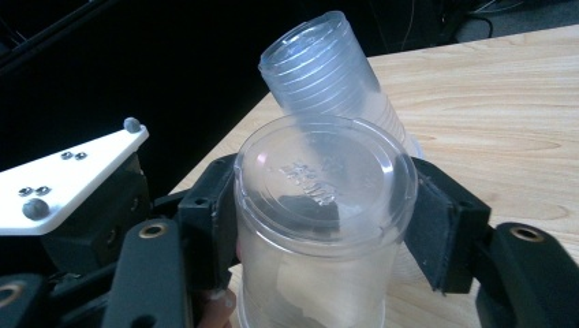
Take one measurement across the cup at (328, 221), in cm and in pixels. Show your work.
True size ≈ 4.9 cm
Edge pixels: (238, 221), (407, 221)
Size in pixels = 407 - 238 = 169 px
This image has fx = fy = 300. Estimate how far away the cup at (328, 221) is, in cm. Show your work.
Depth = focal length × true size / size in pixels = 300 × 4.9 / 169 = 8.7 cm
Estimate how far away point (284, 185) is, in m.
0.094
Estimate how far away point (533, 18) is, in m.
1.345
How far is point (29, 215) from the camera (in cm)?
9.6
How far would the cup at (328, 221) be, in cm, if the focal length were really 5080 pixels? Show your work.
Depth = focal length × true size / size in pixels = 5080 × 4.9 / 169 = 147.3 cm
